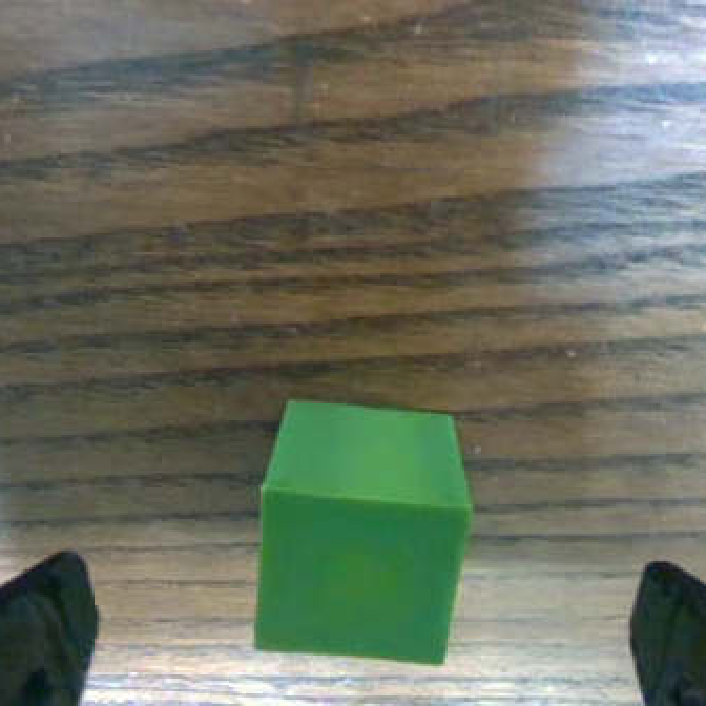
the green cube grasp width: 0.025 m
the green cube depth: 0.084 m
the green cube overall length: 0.035 m
